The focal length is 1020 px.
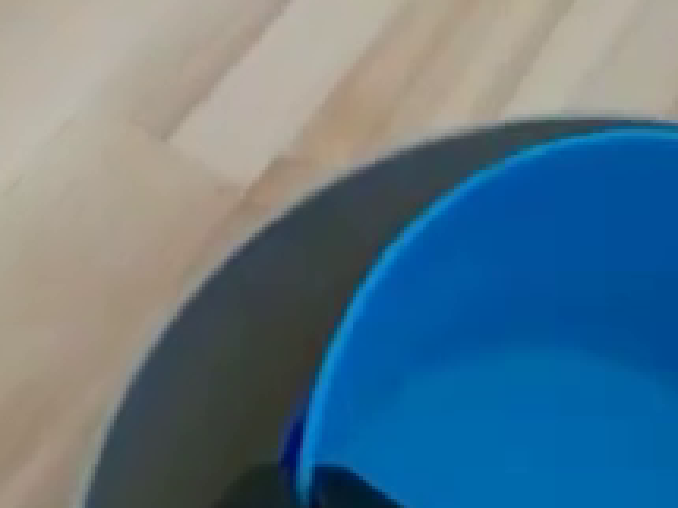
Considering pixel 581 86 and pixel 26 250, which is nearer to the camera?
pixel 26 250

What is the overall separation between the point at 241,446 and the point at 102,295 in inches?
3.30

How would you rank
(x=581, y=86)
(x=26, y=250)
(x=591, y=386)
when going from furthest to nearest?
1. (x=581, y=86)
2. (x=26, y=250)
3. (x=591, y=386)

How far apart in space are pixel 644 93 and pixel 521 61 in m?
0.03

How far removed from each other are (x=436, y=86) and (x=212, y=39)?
54 millimetres

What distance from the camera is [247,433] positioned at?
0.14 metres

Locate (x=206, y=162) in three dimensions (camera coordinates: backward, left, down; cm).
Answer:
(-22.8, 3.0, -2.0)

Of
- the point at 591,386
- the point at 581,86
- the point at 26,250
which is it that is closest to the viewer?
the point at 591,386

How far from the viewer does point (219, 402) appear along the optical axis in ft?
0.46

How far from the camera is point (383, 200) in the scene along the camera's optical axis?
159 millimetres

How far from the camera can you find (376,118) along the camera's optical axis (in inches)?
9.26

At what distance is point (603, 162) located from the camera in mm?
140

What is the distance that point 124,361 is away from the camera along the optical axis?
0.665 ft

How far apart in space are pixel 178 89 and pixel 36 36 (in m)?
0.04

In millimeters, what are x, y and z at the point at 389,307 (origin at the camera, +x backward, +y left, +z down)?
(-130, -6, 7)

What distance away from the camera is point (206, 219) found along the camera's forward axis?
220mm

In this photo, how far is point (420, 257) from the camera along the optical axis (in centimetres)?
13.1

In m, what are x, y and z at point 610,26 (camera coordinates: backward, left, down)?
(-0.253, -0.062, -0.052)

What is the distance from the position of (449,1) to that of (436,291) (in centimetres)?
13.4

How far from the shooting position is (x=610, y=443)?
0.496 ft

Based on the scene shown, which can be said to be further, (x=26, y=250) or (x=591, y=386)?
(x=26, y=250)
